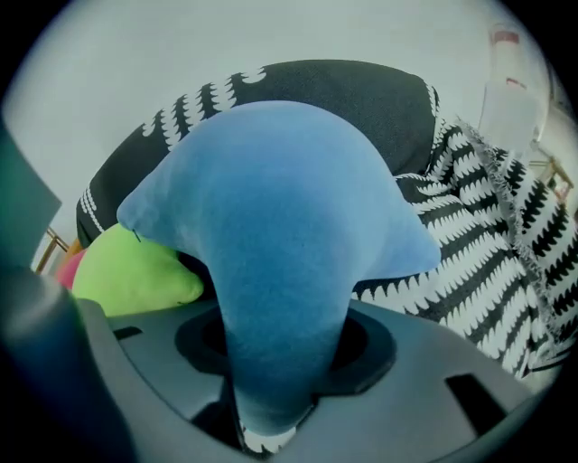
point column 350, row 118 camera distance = 23.1 cm
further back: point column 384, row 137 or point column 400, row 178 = Point column 400, row 178
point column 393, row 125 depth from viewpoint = 23.6 cm
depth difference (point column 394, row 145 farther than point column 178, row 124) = 6.9 cm
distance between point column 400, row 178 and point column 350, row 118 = 20.9 cm
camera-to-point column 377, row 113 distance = 22.4 cm
